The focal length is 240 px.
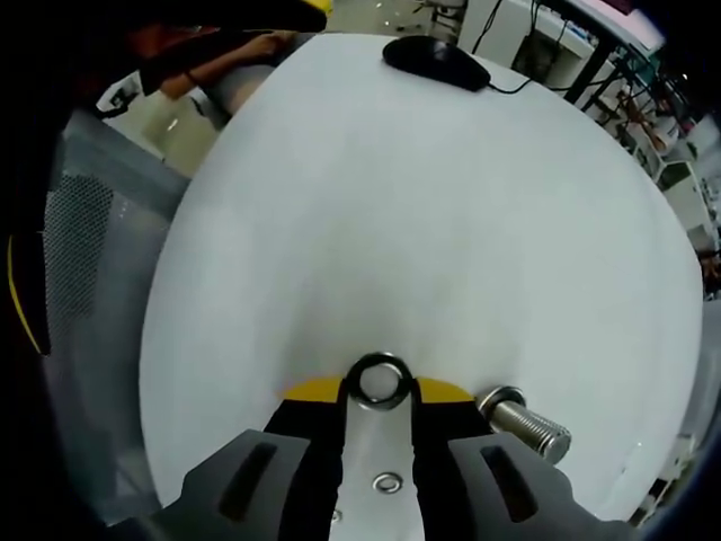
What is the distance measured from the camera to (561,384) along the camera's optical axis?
117mm

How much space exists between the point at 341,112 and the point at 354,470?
0.833 ft

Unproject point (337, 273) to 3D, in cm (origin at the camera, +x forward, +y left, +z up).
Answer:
(13.3, 1.8, 0.1)

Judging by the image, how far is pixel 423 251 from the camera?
0.442ft

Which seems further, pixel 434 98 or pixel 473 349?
pixel 434 98

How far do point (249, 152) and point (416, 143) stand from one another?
12.7 centimetres

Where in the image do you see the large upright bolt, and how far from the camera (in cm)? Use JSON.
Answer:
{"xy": [521, 418], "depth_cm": 8.0}

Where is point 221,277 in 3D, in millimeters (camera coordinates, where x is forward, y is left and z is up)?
(134, 96, -1)

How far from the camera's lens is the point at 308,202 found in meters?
0.142

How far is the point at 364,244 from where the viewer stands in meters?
0.136

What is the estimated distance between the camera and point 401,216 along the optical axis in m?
0.139

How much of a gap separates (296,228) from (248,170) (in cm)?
6.7

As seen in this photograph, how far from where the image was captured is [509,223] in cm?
13.8

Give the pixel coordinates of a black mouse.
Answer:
(434, 62)

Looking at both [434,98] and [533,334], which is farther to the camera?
[434,98]

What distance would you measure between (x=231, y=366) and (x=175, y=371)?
5.9cm

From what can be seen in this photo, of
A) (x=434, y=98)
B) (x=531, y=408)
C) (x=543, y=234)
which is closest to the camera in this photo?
(x=531, y=408)

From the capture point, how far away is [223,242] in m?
0.138

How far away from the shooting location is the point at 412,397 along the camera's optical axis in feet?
0.319
